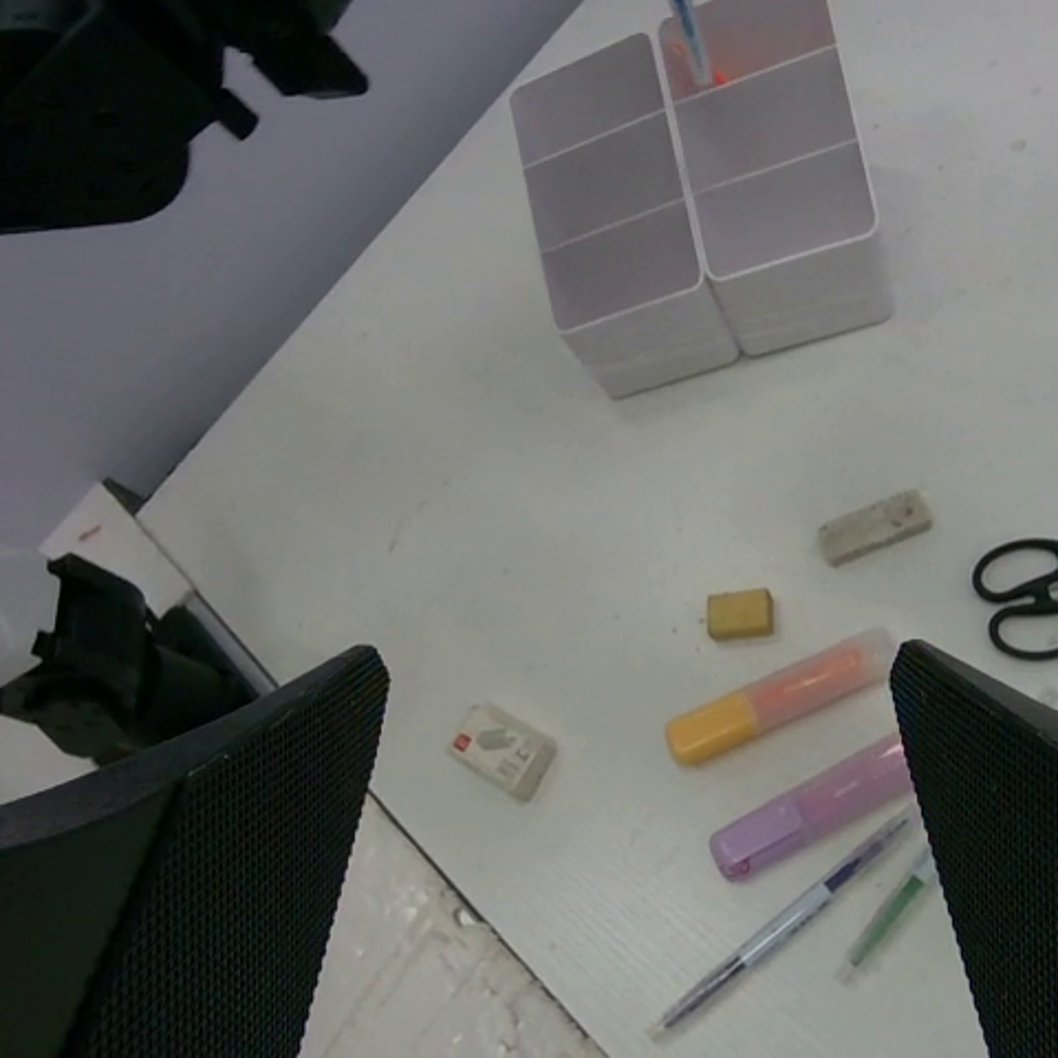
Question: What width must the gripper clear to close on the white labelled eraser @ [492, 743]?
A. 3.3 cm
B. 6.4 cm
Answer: A

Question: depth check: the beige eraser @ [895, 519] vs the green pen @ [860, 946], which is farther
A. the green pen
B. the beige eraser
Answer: B

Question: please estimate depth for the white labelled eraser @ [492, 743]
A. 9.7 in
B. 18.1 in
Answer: B

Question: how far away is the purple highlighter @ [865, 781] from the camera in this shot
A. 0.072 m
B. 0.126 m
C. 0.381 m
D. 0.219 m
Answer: C

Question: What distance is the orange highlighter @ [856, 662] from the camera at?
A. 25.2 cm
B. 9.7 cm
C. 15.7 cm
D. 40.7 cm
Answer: D

